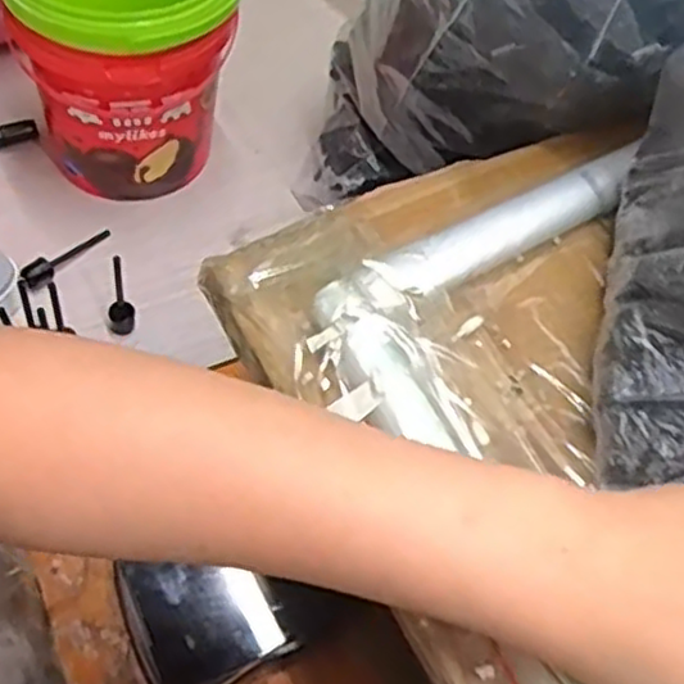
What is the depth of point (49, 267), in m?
0.53
